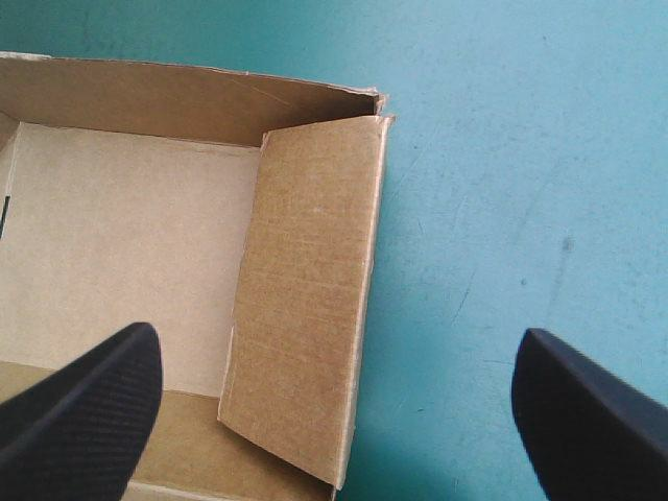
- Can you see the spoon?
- No
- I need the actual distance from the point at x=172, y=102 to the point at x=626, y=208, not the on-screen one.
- 29.9 cm
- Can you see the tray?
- Yes
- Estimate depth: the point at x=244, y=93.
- 28.8 cm
